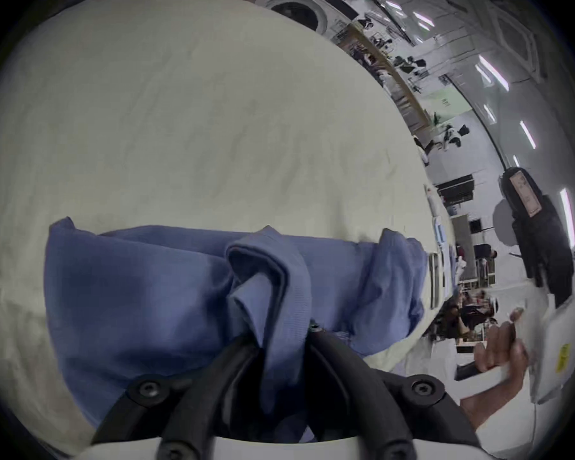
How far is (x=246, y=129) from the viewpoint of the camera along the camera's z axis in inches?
5.68

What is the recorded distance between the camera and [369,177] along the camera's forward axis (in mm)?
262

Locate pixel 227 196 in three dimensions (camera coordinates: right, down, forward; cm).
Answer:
(-4.3, -2.5, 12.4)

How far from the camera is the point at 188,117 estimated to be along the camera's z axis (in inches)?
4.50

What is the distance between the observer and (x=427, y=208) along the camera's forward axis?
0.501 m

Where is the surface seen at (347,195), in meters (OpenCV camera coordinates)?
(0.074, -0.043, 0.213)

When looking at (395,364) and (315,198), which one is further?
(395,364)

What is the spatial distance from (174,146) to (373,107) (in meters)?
0.548

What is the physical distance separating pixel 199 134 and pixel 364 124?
33.3 cm

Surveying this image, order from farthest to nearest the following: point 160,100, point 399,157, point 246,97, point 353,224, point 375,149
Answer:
point 399,157, point 375,149, point 353,224, point 246,97, point 160,100

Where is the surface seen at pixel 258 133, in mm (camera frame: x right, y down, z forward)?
(-26, -90, 152)

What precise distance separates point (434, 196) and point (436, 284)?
34.0 centimetres

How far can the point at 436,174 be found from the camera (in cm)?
334.6

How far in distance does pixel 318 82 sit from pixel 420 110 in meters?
1.986

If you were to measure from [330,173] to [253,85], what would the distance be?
0.444 ft

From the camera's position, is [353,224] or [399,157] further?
[399,157]

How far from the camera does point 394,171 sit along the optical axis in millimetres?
352

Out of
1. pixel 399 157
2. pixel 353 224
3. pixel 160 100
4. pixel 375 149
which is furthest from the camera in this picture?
pixel 399 157

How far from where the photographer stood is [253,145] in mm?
145

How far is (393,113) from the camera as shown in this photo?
621 mm

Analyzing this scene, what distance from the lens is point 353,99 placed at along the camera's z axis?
33.0cm

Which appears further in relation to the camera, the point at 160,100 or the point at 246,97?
the point at 246,97

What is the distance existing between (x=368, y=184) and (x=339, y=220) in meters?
0.105
